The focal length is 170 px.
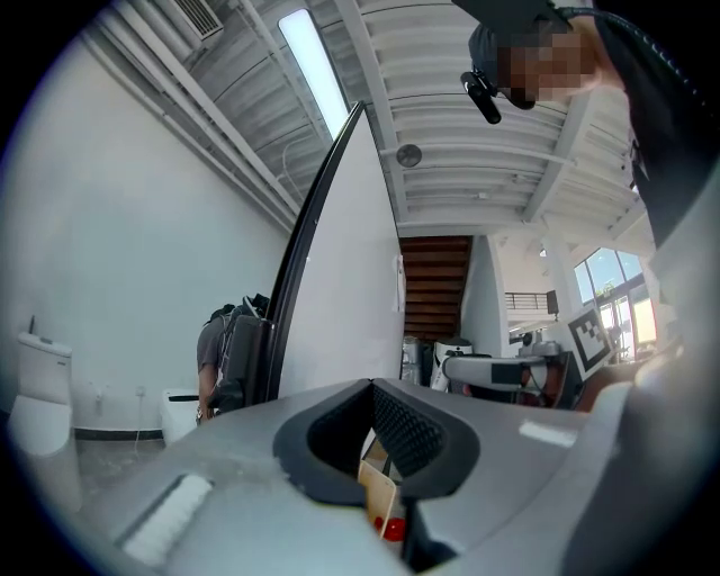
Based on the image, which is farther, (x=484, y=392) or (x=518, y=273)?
(x=518, y=273)

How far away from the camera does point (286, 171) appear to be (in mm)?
1732

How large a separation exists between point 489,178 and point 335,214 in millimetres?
2171

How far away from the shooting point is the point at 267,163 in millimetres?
1638

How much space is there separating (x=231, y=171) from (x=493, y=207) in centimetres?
320.7

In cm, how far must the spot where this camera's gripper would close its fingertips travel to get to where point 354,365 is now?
21.9

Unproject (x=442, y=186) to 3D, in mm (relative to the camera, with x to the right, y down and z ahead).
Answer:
(903, -1199, 1667)

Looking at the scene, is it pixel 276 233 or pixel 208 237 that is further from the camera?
pixel 276 233

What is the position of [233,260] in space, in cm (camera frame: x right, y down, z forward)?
(-155.5, -35.9, 172.1)

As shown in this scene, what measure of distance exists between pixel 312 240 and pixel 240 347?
0.123 meters

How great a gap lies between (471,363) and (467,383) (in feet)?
0.063

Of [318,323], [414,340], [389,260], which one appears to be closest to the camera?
[318,323]

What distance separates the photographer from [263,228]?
2.108m

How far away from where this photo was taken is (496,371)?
0.121m

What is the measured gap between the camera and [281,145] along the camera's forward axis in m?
1.436

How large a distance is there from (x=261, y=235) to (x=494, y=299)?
10.136 feet

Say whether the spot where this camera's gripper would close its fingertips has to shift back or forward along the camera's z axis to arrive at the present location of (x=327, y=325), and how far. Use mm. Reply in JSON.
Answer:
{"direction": "forward", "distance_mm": 104}

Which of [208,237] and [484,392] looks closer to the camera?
[484,392]

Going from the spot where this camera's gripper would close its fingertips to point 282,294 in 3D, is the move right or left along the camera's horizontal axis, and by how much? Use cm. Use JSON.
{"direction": "left", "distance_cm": 7.7}

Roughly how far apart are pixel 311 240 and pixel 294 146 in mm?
2117

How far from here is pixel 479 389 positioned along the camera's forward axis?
13.4 cm

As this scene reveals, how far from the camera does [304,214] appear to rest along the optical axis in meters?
0.165

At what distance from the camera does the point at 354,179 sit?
28.6 centimetres

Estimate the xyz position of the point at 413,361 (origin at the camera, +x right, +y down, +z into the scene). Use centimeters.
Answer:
(72.6, 104.6, 232.9)

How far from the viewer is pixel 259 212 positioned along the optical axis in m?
2.020

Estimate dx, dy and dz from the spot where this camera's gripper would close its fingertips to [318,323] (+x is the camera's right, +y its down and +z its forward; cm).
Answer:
(-6.1, -1.5, 8.3)

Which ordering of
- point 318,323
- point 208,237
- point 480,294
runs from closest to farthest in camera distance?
1. point 318,323
2. point 208,237
3. point 480,294
